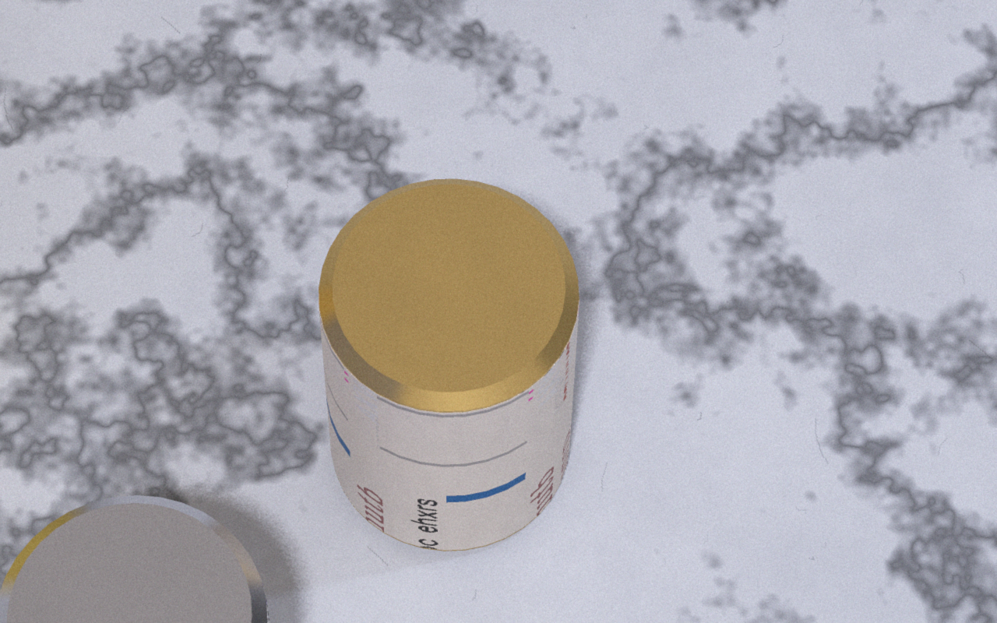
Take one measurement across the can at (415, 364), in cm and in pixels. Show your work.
Real size ≈ 7.2 cm
Endpoints: (323, 364), (574, 364)
Size in the image = 574 − 323 = 251 px
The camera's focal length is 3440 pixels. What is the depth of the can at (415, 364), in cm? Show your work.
Depth = focal length × real size / size in the image = 3440 × 7.2 / 251 = 98.7 cm
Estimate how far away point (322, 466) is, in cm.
106.8
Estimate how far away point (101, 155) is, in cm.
111.6
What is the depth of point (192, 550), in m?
0.937
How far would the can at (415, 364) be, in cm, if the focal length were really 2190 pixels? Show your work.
Depth = focal length × real size / size in the image = 2190 × 7.2 / 251 = 62.8 cm
